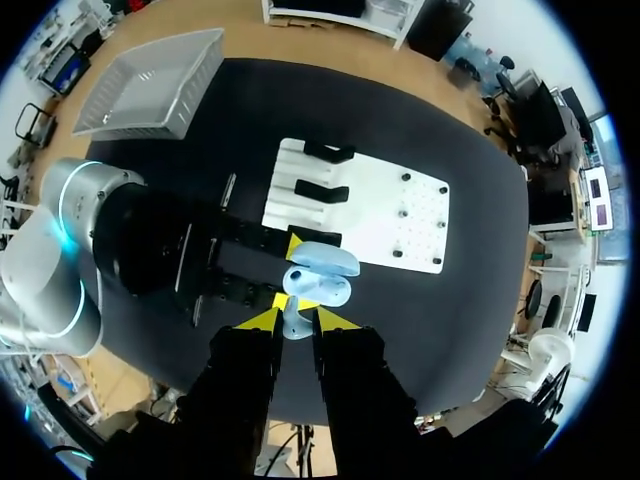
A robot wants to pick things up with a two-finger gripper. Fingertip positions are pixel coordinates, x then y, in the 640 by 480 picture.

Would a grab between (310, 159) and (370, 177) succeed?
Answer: No

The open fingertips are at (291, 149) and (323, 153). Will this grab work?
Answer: No

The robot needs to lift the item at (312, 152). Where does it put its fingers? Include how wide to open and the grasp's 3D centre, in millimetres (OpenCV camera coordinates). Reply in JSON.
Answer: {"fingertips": [[324, 167], [329, 142]], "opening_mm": 41, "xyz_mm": [29, -112, 287]}

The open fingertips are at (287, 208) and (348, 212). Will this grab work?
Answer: No

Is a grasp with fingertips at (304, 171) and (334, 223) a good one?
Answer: No

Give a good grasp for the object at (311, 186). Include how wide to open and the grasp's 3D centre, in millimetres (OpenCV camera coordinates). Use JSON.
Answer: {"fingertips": [[316, 209], [321, 180]], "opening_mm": 42, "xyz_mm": [17, -53, 283]}

